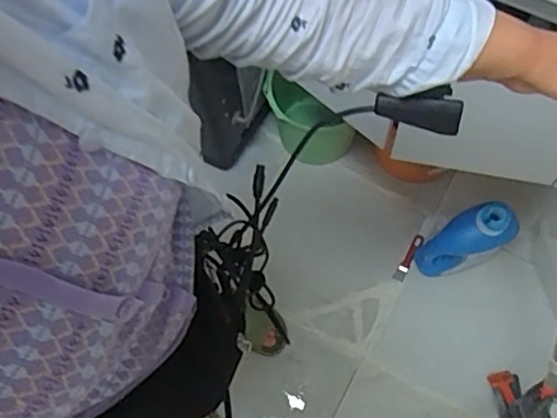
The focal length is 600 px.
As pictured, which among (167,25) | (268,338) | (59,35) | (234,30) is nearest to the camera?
(59,35)

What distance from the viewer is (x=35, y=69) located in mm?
264

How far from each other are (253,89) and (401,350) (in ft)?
2.333

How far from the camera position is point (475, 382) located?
141.3 cm

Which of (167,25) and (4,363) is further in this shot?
(167,25)

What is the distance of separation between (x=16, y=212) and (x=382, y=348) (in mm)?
1275

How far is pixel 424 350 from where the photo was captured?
1454mm

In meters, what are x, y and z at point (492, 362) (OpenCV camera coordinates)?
(0.512, 0.367, 1.435)

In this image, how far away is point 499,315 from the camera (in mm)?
1481

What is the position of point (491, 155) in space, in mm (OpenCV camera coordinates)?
(353, -88, 998)

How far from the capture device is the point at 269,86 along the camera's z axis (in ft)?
4.716

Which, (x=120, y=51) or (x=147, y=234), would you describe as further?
(x=147, y=234)

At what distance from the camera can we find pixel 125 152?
0.318 m

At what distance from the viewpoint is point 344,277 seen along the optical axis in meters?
1.525

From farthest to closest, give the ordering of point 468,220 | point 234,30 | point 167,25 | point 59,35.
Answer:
point 468,220 → point 234,30 → point 167,25 → point 59,35

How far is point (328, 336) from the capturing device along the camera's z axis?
145.9cm

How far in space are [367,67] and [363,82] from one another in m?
0.016

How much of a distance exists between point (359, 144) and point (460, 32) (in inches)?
46.62

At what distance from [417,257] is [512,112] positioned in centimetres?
60.6

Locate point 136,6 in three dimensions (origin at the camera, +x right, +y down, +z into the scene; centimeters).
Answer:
(-7.2, -10.3, 30.7)

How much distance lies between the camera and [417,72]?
0.449m

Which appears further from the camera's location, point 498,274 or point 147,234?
point 498,274

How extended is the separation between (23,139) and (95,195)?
52 millimetres
